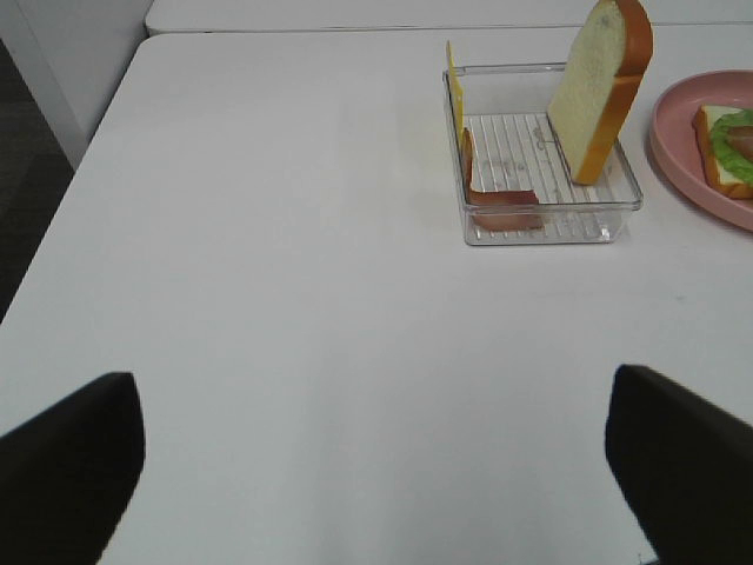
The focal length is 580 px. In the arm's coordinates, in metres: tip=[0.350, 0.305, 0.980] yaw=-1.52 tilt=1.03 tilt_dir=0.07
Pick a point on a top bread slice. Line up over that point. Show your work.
Top bread slice: at (613, 46)
Where the gripper would land: below the image
Offset right in the image ≈ 0.180 m
Offset up in the image ≈ 0.350 m
Image right, in the arm's axes = (cos(yaw), sin(yaw)) = (cos(-1.52), sin(-1.52)) = (0.051, -0.999)
Image up, in the arm's axes = (-sin(yaw), cos(yaw)) = (0.999, 0.051)
Move = offset right × image right + offset up × image up = 0.180 × (0.051, -0.999) + 0.350 × (0.999, 0.051) = (0.359, -0.162) m
New position = tip + move = (0.350, 0.305) + (0.359, -0.162) = (0.709, 0.143) m
Distance to move = √(0.359² + (-0.162)²) = 0.394 m
Lined up to begin with (within 0.02 m)? 0.394 ≥ 0.02, so no
